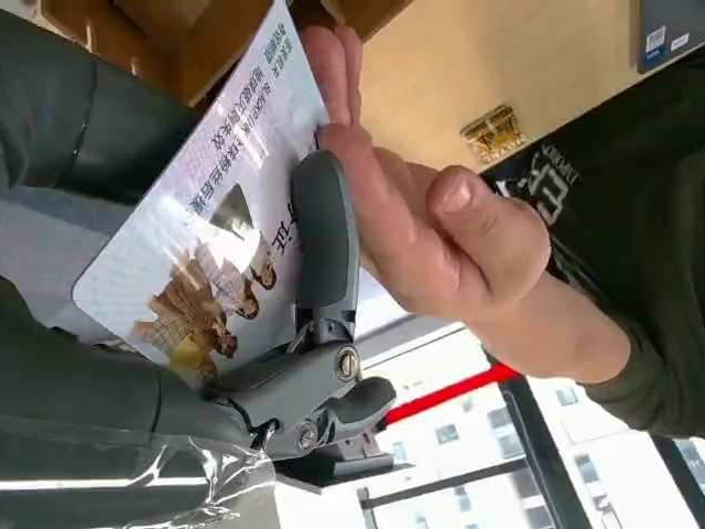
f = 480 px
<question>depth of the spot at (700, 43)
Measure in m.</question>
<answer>Approximately 0.534 m</answer>
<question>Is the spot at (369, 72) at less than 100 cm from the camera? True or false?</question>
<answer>True</answer>
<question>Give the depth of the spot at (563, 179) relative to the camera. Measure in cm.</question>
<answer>Approximately 76.4 cm</answer>
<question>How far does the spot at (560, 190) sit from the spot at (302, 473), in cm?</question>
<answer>Approximately 73.1 cm</answer>
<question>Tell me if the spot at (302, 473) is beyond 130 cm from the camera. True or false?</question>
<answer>False</answer>
